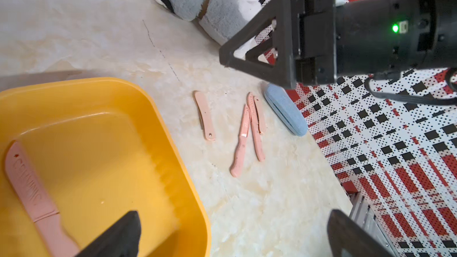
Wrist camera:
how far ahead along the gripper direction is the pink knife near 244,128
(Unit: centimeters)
It's 30.2 centimeters.
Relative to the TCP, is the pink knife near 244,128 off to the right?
Yes
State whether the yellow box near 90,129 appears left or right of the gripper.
Left!
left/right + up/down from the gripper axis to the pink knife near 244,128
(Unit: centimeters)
It's 2.8 centimeters right and 13.8 centimeters down.
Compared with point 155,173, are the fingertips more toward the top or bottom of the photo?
The fingertips are nearer the bottom of the photo than point 155,173.
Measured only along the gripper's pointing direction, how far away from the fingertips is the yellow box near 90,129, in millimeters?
159 millimeters ahead.
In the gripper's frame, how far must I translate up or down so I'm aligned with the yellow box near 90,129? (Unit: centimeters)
The gripper should go 5.1 centimeters down.
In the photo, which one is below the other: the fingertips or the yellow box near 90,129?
The fingertips appear below the yellow box near 90,129 in the photo.
